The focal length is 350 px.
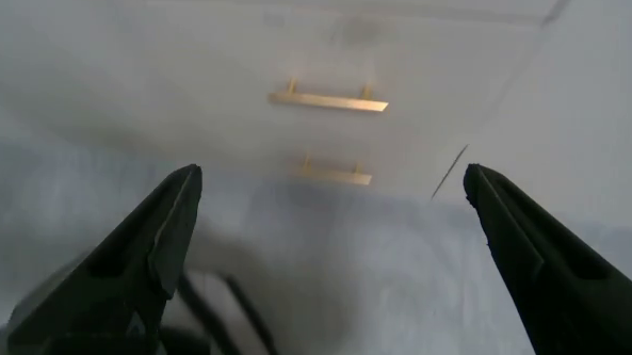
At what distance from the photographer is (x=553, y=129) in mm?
431

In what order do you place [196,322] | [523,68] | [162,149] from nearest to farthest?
[523,68], [196,322], [162,149]

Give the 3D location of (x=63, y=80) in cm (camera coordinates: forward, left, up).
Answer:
(51.2, 37.9, 14.6)

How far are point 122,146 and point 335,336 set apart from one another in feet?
1.945

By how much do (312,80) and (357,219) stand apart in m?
0.409

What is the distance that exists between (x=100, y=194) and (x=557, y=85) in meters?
0.908

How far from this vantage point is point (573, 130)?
426 mm

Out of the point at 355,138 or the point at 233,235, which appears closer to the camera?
the point at 355,138

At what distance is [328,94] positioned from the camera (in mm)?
440

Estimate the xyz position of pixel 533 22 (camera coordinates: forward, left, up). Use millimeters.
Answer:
(302, -187, 133)

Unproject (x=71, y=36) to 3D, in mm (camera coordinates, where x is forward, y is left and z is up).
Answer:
(417, 298, 172)

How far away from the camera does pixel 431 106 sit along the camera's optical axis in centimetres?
42.9

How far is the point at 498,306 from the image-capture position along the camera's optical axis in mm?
700

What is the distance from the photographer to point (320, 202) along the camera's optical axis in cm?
77.2

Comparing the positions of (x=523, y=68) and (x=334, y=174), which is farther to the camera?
(x=334, y=174)

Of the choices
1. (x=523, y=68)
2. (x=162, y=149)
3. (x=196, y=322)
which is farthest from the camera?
(x=162, y=149)

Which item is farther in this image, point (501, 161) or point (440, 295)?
point (440, 295)

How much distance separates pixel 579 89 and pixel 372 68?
213 millimetres

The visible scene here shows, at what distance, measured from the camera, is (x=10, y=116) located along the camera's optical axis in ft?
2.186

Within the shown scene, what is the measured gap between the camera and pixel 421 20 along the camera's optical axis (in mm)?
318

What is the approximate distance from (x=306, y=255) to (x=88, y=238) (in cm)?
51.4

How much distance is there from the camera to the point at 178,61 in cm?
42.8

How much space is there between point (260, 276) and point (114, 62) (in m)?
0.502
